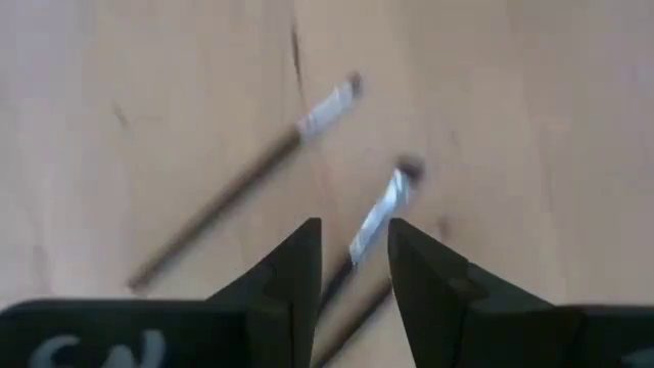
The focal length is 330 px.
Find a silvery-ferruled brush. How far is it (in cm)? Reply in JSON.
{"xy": [328, 111], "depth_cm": 14.9}
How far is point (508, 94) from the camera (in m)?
0.147
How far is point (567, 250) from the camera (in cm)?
14.3
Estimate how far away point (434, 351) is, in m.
0.073
